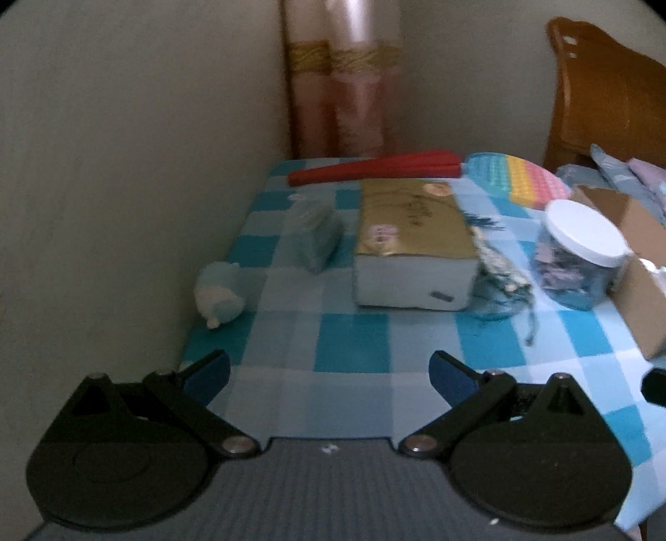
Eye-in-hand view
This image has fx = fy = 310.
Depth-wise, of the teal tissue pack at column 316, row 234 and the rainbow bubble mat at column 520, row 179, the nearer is the teal tissue pack.
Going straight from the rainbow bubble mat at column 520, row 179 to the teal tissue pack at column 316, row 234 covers 37.8cm.
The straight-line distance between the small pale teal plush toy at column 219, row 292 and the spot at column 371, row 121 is 45.0cm.
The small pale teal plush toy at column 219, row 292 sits 22.3cm from the camera.
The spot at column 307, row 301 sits 26.3cm from the camera.
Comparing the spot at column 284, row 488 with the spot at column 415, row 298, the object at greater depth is the spot at column 415, row 298.
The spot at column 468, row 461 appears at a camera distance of 4.8cm.
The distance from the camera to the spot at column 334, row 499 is 4.3cm.
